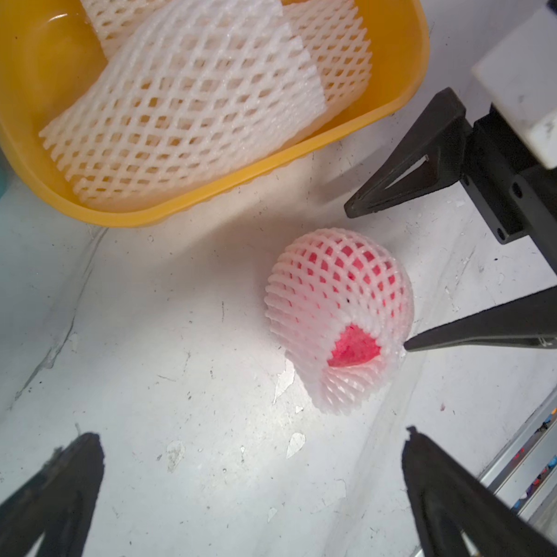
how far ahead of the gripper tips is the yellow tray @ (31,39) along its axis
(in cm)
17.0 centimeters
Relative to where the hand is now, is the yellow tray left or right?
Left
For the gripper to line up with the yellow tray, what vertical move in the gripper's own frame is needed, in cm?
12.2 centimeters up
